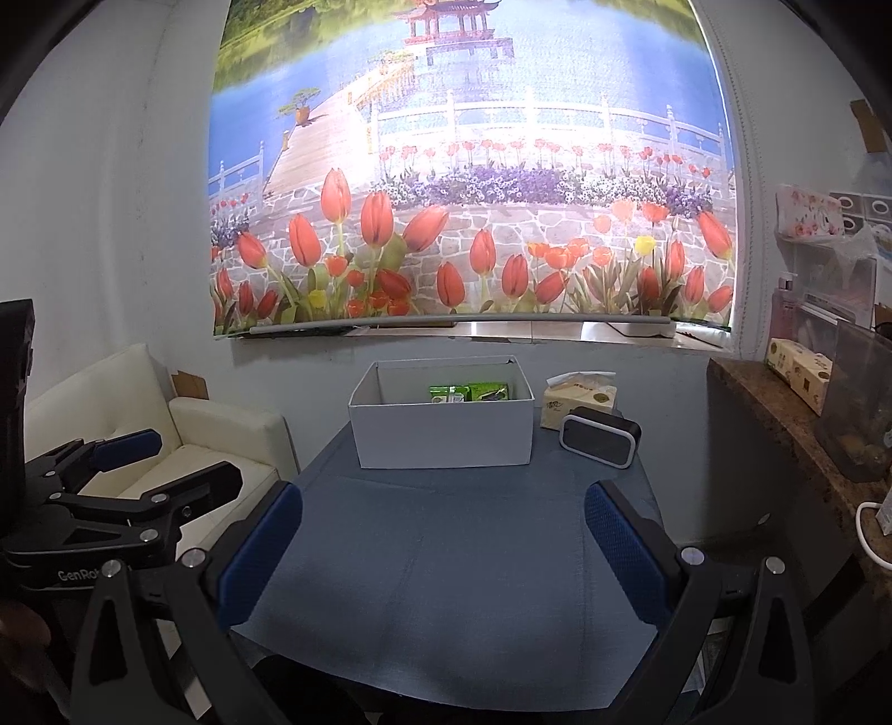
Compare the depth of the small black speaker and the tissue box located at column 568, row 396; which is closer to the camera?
small black speaker

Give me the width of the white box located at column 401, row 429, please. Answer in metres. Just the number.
0.279

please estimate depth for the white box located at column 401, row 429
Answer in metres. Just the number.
0.519

